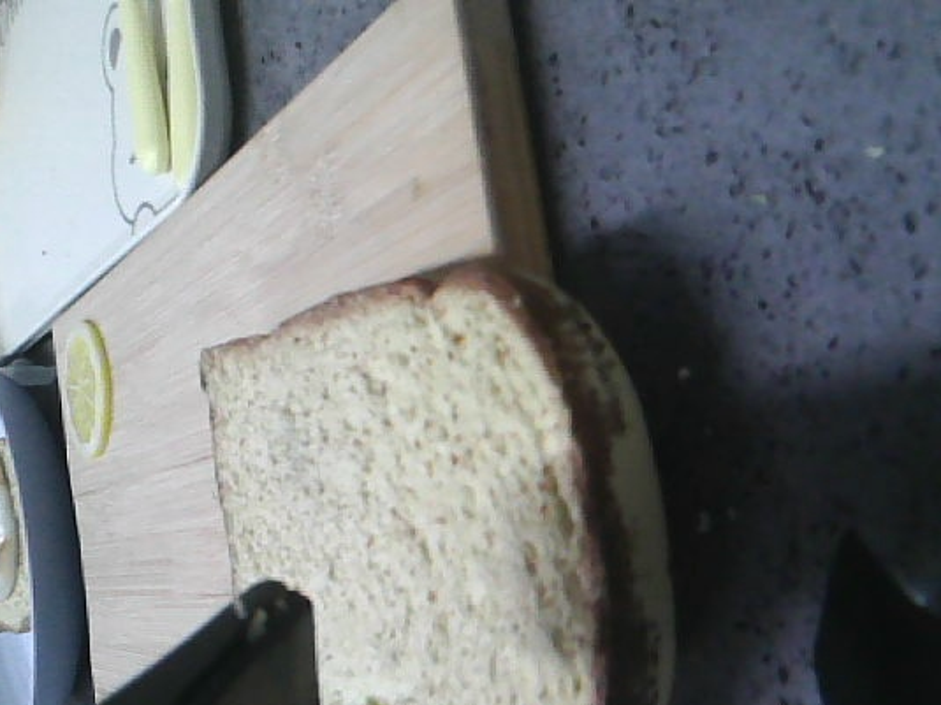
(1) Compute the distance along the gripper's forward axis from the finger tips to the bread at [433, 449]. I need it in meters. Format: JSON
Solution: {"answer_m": 0.053}
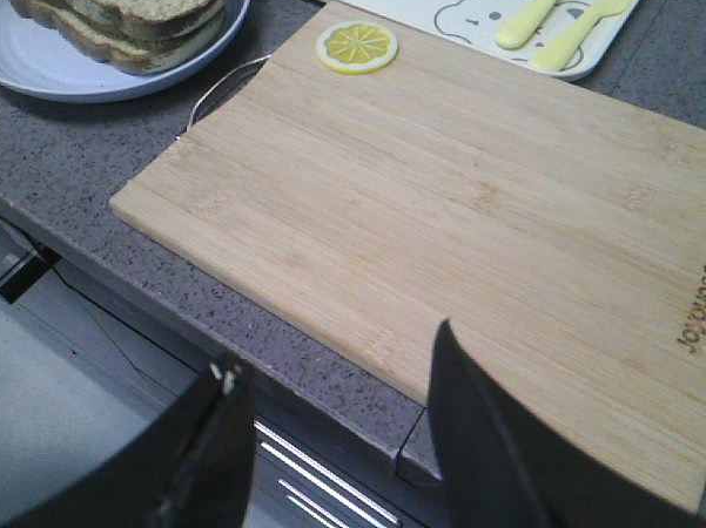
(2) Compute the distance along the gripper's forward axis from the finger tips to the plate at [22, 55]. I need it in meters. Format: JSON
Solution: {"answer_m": 0.370}
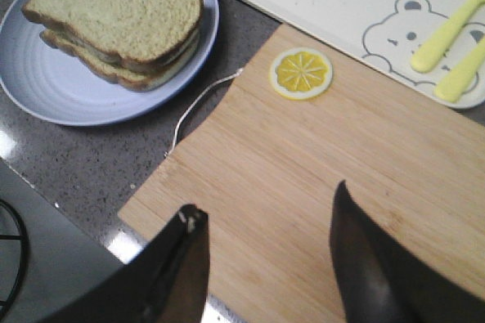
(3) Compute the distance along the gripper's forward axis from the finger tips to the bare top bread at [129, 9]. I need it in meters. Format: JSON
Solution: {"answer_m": 0.288}
